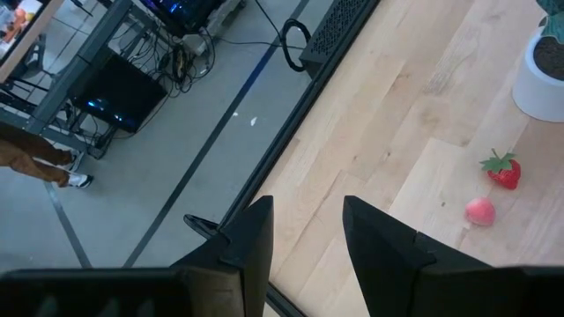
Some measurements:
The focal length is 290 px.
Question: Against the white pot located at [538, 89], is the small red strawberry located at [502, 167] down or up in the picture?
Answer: Down

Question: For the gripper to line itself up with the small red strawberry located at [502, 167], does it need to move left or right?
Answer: Right

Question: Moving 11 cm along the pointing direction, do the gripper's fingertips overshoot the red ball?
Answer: No

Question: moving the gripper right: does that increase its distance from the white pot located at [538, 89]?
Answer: No

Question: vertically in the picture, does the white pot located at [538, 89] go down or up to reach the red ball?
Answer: Down

